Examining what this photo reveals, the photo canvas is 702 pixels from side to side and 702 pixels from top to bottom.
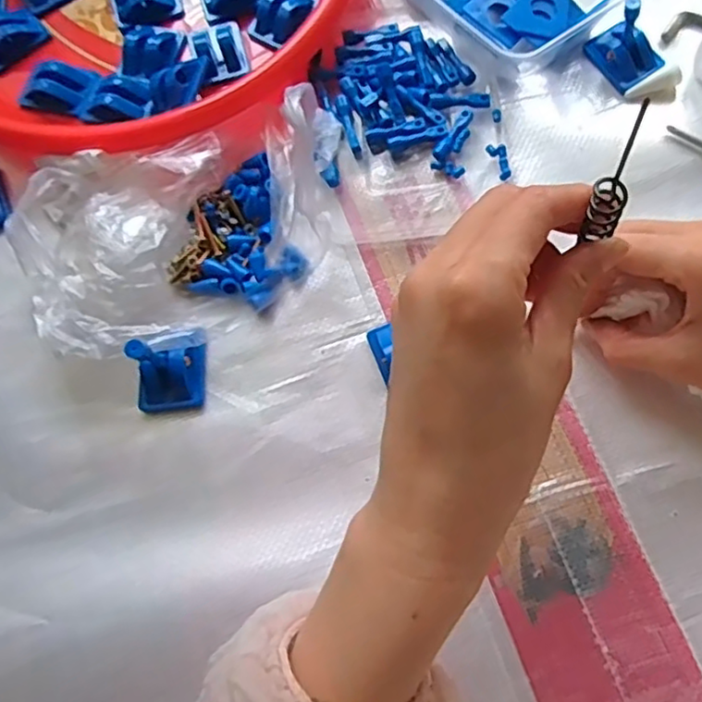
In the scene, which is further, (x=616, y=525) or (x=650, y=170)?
(x=650, y=170)

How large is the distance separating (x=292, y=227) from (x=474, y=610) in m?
0.231

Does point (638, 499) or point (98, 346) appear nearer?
point (638, 499)

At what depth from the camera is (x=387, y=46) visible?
404 mm

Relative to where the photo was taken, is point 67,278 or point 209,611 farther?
point 67,278

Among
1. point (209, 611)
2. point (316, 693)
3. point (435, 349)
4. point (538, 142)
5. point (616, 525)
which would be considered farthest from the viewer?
point (538, 142)

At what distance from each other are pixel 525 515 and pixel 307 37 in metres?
0.322

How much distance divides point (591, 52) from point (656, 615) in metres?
0.333

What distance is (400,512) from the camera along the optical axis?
0.706 ft

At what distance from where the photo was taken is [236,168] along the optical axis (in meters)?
0.396

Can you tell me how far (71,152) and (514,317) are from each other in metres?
0.313

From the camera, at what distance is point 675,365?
0.283 m

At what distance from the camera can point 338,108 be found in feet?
1.295

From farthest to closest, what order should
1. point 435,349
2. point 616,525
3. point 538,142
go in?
point 538,142 > point 616,525 > point 435,349

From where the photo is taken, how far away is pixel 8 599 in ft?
1.148

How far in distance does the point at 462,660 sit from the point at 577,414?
131mm

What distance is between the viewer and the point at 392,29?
1.340 ft

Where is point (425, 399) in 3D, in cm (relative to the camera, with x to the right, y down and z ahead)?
(2.5, 1.5, 20.4)

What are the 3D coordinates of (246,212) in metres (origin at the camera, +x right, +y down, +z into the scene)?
(-0.058, -0.082, 0.387)

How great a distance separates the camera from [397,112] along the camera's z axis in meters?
0.388

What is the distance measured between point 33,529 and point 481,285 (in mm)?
285

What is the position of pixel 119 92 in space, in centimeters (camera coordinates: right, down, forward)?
(-13.9, -16.1, 41.8)

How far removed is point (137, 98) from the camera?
0.418 metres
